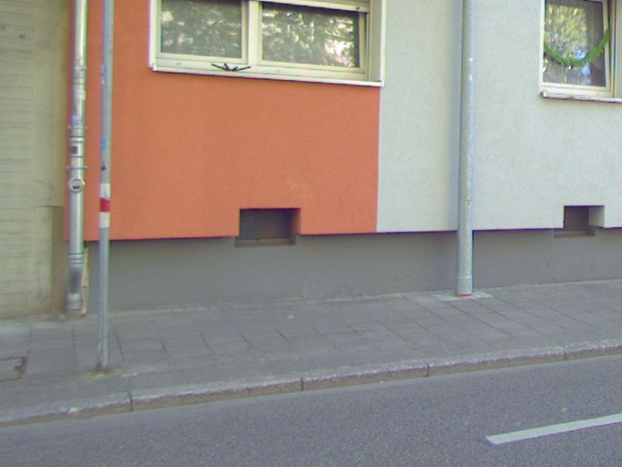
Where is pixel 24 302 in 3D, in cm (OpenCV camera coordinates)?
(-232, 53, 776)

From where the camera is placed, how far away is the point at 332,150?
8.23m

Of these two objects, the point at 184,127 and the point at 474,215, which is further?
the point at 474,215

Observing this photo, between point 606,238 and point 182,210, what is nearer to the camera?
point 182,210

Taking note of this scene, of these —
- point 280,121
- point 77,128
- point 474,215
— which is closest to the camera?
point 77,128

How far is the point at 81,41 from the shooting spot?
7482 mm

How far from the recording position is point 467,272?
29.0ft

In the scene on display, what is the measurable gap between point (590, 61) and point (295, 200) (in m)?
4.23

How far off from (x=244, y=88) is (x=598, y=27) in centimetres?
445

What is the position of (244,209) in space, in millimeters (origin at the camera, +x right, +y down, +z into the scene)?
(-608, -234, 8319)

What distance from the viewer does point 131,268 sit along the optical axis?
7.94 meters

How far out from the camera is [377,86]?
8.22m

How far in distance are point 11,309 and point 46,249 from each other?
1.73 feet

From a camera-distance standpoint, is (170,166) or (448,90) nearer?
(170,166)

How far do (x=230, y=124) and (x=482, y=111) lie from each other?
2623mm

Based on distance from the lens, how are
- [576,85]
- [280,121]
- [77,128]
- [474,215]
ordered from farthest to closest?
[576,85] → [474,215] → [280,121] → [77,128]

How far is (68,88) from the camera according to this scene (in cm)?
730

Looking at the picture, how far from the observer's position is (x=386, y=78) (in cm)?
827

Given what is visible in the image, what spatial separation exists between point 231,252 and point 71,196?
58.8 inches

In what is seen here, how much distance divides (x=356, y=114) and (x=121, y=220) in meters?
2.30

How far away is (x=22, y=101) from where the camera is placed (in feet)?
25.0

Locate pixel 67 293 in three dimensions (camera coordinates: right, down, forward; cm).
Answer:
(-198, 47, 772)

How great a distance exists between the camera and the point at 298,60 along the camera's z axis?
27.5 feet
